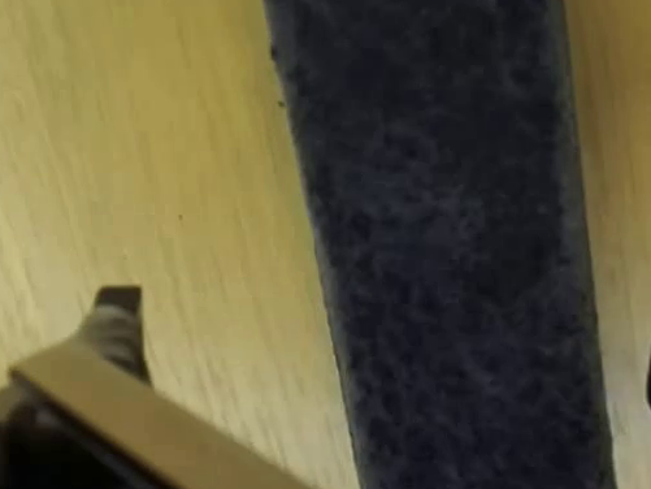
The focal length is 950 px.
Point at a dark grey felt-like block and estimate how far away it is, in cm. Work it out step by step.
Location: (424, 143)
Edge pixels: (314, 232), (584, 203)
Size in the image = √((584 − 314)² + (232 − 203)²) = 272 px
Actual size ≈ 4.8 cm
Depth = focal length × actual size / size in the image = 950 × 4.8 / 272 = 16.8 cm
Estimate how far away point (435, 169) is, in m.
0.172
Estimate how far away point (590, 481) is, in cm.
18.3
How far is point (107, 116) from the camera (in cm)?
21.5
